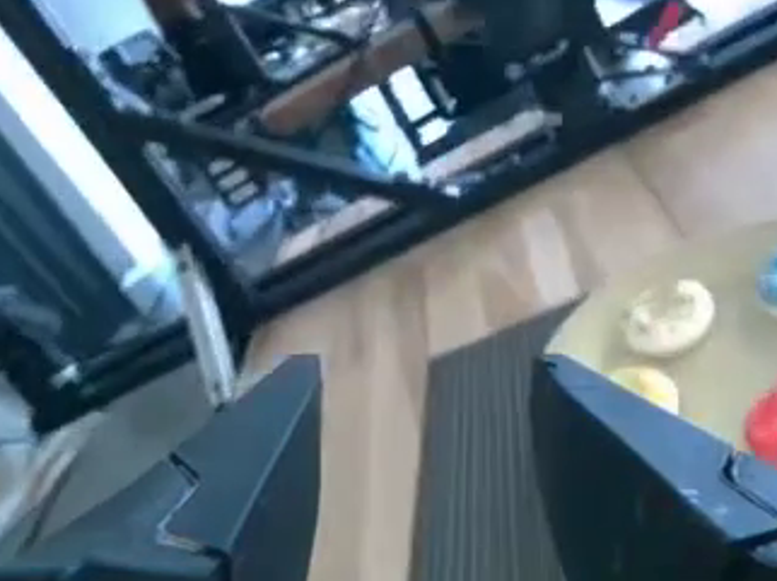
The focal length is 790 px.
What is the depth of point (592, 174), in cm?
63.9
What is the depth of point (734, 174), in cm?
52.7
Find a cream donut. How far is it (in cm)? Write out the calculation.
Position in the image: (672, 312)
Edges: (626, 333), (714, 307)
Span in the image = sqrt((714 - 626)**2 + (333 - 307)**2) = 92 px
Actual span ~ 4.6 cm
Distance = focal length * actual span / span in the image = 790 * 4.6 / 92 = 39.5 cm
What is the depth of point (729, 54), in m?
0.640
